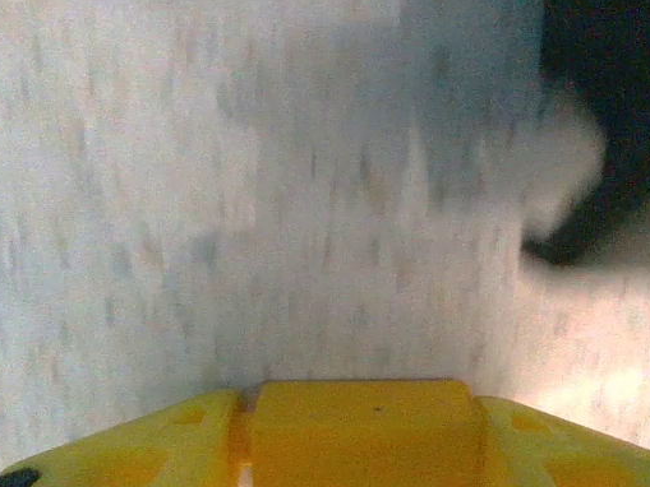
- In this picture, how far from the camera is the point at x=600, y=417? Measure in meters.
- Approx. 0.097 meters.
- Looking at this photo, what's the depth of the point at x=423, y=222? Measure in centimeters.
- Approx. 8.7 centimeters.
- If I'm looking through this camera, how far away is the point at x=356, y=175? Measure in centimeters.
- Approx. 8.5 centimeters.
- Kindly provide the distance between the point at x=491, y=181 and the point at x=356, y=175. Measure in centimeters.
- Approx. 2.4 centimeters.
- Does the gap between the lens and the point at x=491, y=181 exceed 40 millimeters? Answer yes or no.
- Yes.
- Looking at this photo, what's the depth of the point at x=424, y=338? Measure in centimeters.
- Approx. 9.3 centimeters.
